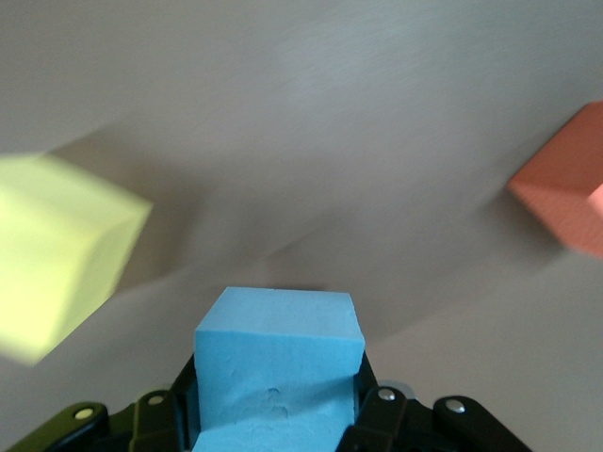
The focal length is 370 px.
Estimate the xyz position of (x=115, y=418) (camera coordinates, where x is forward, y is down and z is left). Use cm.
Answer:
(11.1, 5.9, 5.8)

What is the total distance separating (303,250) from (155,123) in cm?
10.6

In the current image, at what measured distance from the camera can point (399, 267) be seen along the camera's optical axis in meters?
0.219

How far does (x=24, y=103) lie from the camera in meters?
0.185

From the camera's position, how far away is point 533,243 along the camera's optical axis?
0.726 ft

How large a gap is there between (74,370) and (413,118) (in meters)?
0.250

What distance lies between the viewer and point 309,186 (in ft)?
0.672

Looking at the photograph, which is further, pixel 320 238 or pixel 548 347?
pixel 548 347

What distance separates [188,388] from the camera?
4.82 inches

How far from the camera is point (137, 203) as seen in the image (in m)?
0.200

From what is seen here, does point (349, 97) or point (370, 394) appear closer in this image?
point (370, 394)

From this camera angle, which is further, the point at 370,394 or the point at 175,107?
the point at 175,107

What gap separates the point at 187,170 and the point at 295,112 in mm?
67

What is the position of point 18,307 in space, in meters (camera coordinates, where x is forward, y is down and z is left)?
(0.147, 0.033, 0.117)

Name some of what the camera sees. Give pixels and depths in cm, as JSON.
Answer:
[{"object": "small light blue foam cube", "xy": [279, 363], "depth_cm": 12.2}]

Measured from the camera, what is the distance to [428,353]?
9.25 inches

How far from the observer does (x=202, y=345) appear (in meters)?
0.123

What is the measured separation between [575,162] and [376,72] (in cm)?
10.9
